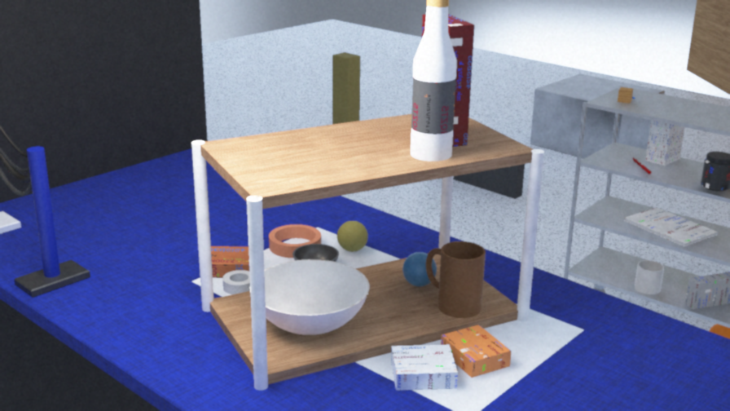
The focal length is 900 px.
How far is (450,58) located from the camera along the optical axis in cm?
123.3

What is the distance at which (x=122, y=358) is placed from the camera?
1311 millimetres

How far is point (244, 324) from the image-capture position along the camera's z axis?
4.505 feet

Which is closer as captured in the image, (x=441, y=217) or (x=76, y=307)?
(x=76, y=307)

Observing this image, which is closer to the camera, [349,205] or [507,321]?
[507,321]

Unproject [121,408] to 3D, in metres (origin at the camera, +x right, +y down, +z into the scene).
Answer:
(-0.604, 0.503, 2.233)

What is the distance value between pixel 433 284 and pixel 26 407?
1.09 m

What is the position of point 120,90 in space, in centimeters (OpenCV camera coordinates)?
(-53.8, -25.2, 198.3)

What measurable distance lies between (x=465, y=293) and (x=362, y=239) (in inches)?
11.82

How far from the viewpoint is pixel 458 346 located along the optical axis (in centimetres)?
130.2

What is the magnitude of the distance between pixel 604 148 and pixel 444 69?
5.707 feet

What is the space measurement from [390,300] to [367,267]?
12.5 centimetres

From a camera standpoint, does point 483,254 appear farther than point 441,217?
No

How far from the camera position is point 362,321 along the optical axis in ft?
4.54

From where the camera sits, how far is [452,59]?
4.057ft

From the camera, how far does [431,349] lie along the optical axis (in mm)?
1293

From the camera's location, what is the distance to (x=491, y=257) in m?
1.64

